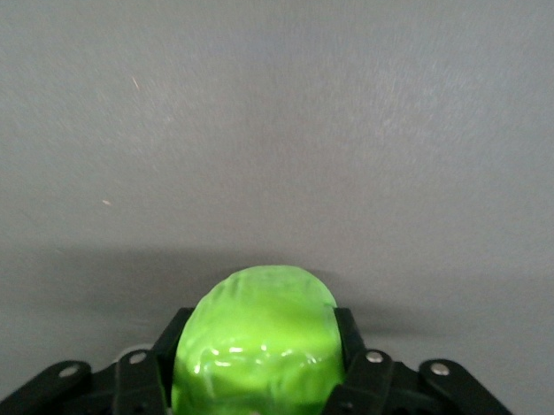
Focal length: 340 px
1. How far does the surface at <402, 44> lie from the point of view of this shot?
16.9 cm.
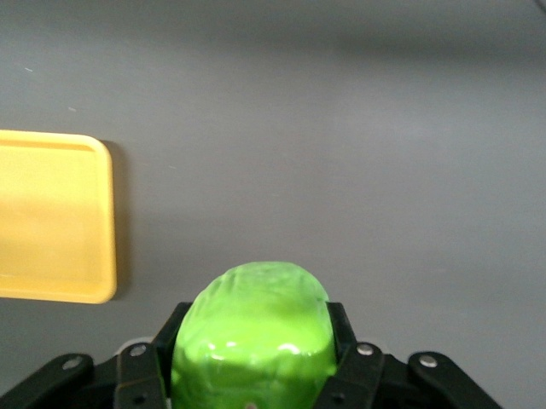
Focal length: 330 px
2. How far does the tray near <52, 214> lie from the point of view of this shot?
52.6 cm.
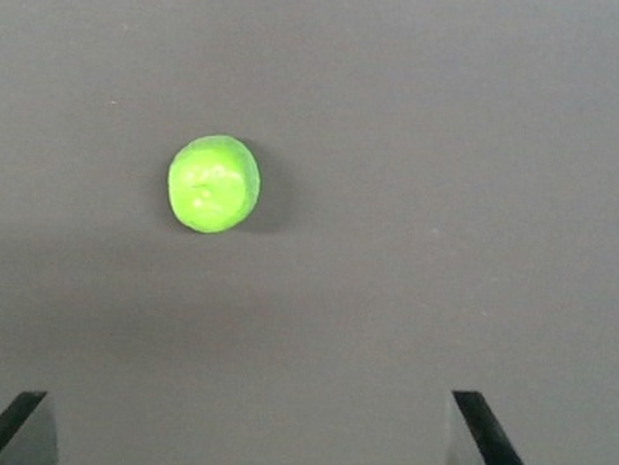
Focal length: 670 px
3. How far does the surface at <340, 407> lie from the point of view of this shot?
61.9 cm.
